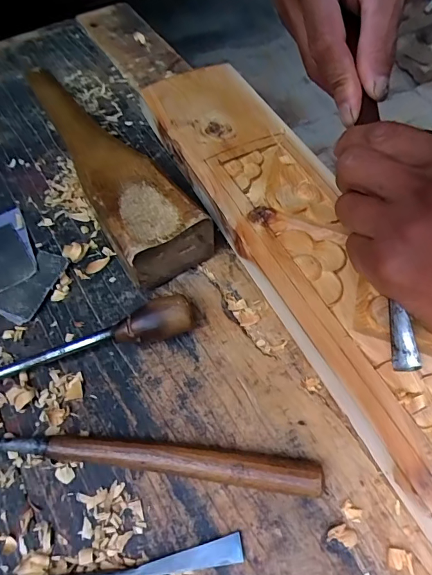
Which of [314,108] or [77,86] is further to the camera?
[314,108]

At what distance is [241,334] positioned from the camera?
0.291m

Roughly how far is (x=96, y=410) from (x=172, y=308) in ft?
0.266

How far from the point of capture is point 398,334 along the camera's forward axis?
0.243 metres

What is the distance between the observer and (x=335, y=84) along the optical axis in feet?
0.851

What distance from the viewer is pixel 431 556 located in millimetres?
220

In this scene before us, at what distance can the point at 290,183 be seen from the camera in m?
0.325

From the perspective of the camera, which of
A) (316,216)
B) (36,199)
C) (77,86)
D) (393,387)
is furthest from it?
(77,86)

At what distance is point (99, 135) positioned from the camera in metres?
0.354

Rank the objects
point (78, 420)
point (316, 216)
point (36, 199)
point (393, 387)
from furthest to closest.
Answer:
point (36, 199) > point (316, 216) > point (78, 420) > point (393, 387)

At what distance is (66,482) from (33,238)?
7.66 inches

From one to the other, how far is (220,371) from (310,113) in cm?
104.6

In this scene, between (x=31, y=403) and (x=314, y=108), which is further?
(x=314, y=108)

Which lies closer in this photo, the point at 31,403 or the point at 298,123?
the point at 31,403

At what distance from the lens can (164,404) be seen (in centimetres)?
26.8

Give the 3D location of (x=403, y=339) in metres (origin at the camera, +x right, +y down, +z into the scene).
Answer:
(0.108, 0.030, 0.242)

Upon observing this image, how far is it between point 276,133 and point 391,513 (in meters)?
0.287

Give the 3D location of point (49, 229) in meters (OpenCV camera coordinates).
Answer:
(-0.139, -0.049, 0.351)

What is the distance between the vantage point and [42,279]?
1.039 feet

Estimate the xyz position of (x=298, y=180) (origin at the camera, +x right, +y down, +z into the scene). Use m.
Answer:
(0.065, -0.084, 0.328)

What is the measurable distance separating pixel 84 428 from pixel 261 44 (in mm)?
1413

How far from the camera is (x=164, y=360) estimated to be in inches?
11.18

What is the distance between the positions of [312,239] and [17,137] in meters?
0.313
